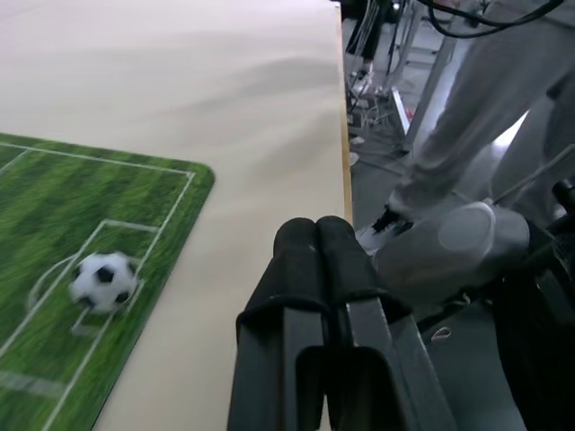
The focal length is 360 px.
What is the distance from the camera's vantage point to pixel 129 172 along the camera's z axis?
201 millimetres

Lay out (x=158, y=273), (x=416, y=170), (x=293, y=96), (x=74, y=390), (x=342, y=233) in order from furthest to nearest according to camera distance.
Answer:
(x=416, y=170), (x=293, y=96), (x=158, y=273), (x=74, y=390), (x=342, y=233)

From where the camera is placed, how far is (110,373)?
0.117 m

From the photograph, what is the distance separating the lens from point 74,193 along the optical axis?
18.5 cm

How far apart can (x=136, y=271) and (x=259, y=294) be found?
0.099 m

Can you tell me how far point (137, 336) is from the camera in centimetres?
12.8

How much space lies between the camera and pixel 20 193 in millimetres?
183

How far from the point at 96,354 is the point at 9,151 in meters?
0.160

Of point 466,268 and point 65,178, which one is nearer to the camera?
point 65,178

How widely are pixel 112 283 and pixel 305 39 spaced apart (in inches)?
14.44

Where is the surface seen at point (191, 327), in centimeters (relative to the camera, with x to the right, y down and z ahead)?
(-3.6, 4.2, 13.4)

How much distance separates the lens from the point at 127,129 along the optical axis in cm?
23.8

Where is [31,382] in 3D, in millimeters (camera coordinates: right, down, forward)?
(-84, 54, 114)

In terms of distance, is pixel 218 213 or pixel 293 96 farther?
pixel 293 96

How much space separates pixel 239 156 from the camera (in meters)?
0.222

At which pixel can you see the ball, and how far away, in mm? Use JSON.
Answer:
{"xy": [104, 281], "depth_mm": 132}

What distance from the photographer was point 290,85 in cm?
30.8

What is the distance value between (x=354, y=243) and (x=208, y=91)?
9.74 inches
